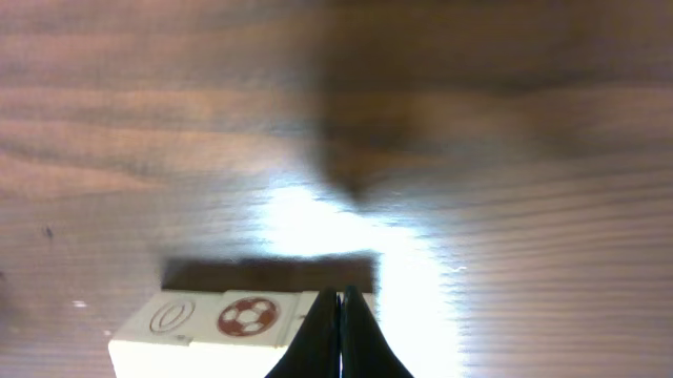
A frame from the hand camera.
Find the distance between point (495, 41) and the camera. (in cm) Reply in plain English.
Estimated at 9.8 cm.
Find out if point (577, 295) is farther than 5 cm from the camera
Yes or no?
yes
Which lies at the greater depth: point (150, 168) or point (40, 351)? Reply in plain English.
The farther one is point (40, 351).
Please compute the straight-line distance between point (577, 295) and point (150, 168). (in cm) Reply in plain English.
16.1 cm
